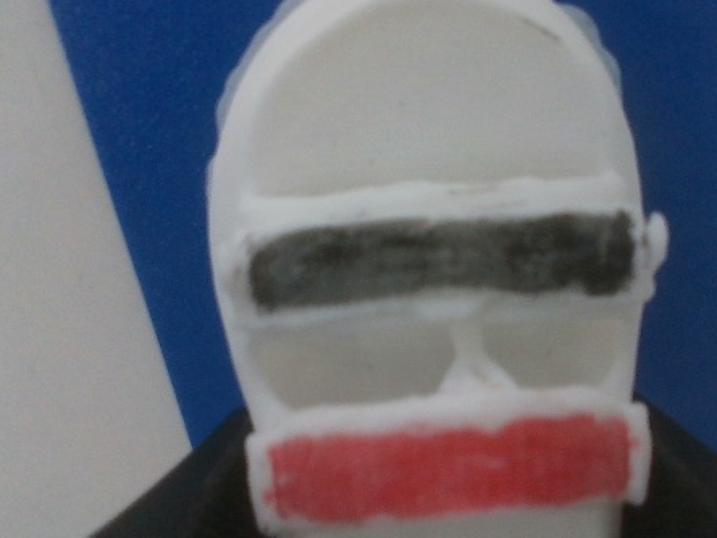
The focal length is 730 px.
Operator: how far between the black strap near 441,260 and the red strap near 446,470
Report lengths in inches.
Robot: 0.9 inches.
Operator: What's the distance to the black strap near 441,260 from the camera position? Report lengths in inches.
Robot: 3.2 inches.
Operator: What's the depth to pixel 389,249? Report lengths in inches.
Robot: 3.2 inches.
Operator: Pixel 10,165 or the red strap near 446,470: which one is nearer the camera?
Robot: The red strap near 446,470.
